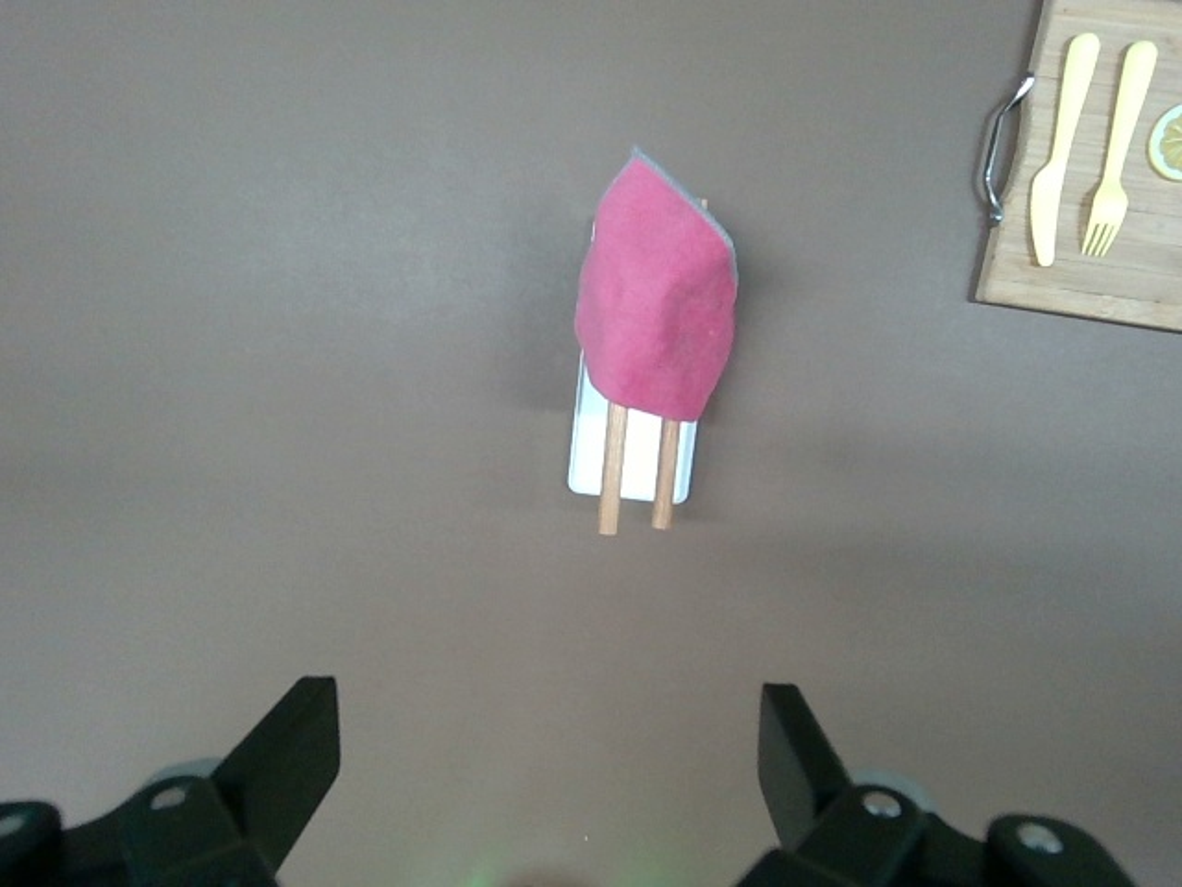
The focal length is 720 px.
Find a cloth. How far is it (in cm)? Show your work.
Pixel: (658, 281)
Edge pixels: (631, 406), (686, 193)
Apparent span = √((686 - 631)² + (406 - 193)²) = 220 px
Physical span ≈ 14.4 cm
Depth = focal length × physical span / apparent span = 720 × 14.4 / 220 = 47.1 cm
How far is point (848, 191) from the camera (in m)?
0.59
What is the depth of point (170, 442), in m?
0.65
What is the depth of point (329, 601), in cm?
66.2
